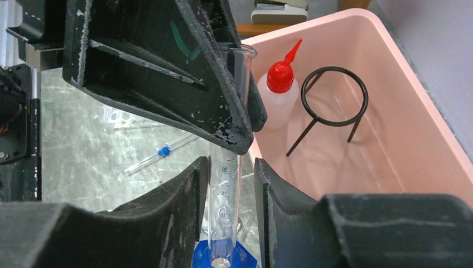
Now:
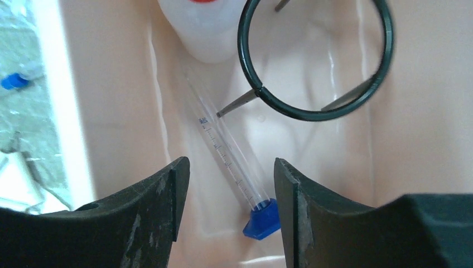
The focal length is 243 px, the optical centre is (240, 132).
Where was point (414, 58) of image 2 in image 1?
[382, 106]
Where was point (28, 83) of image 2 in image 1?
[170, 152]
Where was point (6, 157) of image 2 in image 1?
hidden
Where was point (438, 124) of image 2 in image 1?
[404, 134]
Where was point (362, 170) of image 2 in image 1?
[381, 183]
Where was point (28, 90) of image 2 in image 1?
[169, 156]
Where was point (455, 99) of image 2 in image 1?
[405, 119]
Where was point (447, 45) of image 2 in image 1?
[391, 96]
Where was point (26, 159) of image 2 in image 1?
hidden
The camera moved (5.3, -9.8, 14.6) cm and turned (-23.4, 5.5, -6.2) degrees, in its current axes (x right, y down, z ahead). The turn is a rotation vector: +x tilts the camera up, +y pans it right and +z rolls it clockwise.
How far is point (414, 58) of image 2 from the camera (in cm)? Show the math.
Match in image 1: (382, 106)
Lens distortion: small
With the camera's turn undone = (382, 106) rotated by (23.4, -5.5, 6.2) degrees = (375, 16)
Parallax in y = 16 - 58 = -42 px
Pixels from centre = 16 - 132 = -116 px
Depth = (focal length · move down - pixels from centre · move ahead) / parallax = (243 · (-9.8) - (-116) · 14.6) / (-42) = (-2381.4 - (-1693.6)) / (-42) = -687.8 / (-42) = 16.4 cm
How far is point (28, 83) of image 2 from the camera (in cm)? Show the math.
Match in image 1: (170, 152)
Lens distortion: small
With the camera's turn undone = (170, 152) rotated by (23.4, -5.5, 6.2) degrees = (142, 39)
Parallax in x = 142 - 28 = 114 px
Pixels from centre = 142 - 240 = -98 px
Depth = (focal length · move right - pixels from centre · move ahead) / parallax = (243 · 5.3 - (-98) · 14.6) / 114 = (1287.9 - (-1430.8)) / 114 = 2718.7 / 114 = 23.8 cm
